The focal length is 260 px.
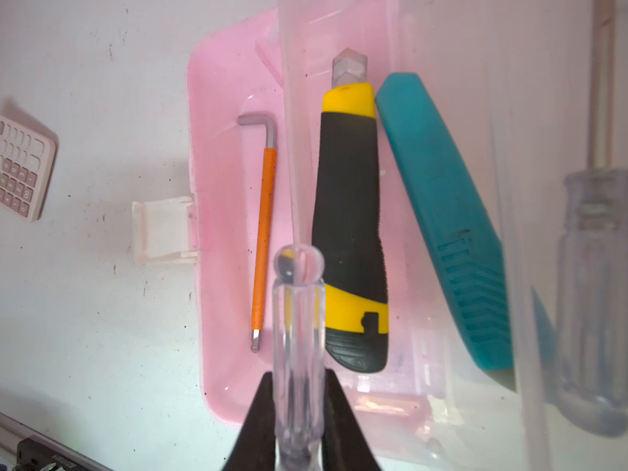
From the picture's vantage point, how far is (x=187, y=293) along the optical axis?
28.0cm

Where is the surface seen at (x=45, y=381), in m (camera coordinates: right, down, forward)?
(-0.389, 0.198, 0.352)

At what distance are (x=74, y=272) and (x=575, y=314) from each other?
478 mm

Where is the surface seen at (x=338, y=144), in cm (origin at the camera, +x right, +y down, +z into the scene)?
(1.2, -4.6, 14.4)

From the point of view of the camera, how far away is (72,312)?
1.102 ft

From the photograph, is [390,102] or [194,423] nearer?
[390,102]

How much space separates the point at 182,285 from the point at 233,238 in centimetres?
9.7

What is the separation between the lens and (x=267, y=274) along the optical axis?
25.0cm

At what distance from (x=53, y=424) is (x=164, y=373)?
23.2 centimetres

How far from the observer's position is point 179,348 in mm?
282

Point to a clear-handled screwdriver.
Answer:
(299, 322)

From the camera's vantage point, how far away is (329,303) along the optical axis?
140mm

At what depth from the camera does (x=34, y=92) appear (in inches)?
14.50

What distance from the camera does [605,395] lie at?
0.278ft

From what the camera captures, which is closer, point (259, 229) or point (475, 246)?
point (475, 246)

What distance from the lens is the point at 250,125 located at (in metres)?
0.260

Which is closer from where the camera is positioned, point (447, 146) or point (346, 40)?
point (447, 146)

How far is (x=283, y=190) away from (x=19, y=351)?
488 mm
